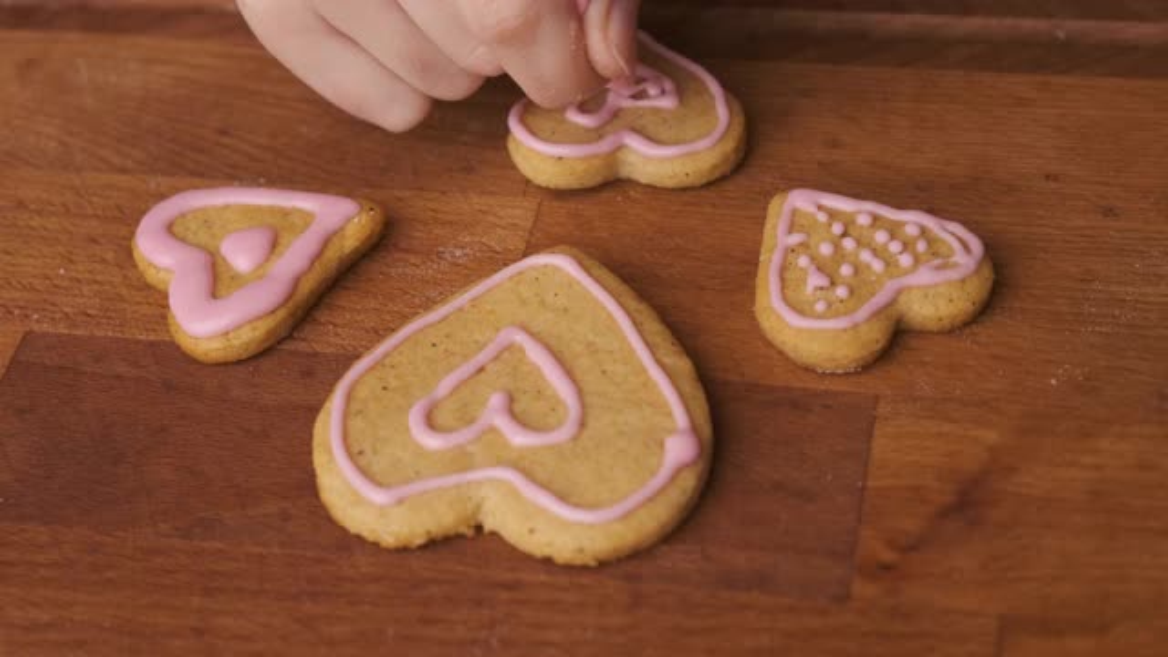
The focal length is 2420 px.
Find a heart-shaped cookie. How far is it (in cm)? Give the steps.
Pixel: (521, 418)
Edge pixels: (312, 451), (703, 396)
Span in the image = sqrt((703 - 312)^2 + (451 - 396)^2) = 395 px
Real span: about 7.7 cm
Depth = focal length * real span / span in the image = 2420 * 7.7 / 395 = 47.2 cm
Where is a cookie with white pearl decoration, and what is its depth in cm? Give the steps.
Pixel: (862, 278)
Edge pixels: (758, 283), (991, 271)
Span in the image = sqrt((991 - 758)^2 + (283 - 271)^2) = 233 px
Real span: about 4.7 cm
Depth = focal length * real span / span in the image = 2420 * 4.7 / 233 = 48.8 cm
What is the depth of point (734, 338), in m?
0.49
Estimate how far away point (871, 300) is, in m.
0.48
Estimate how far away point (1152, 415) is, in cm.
46.7
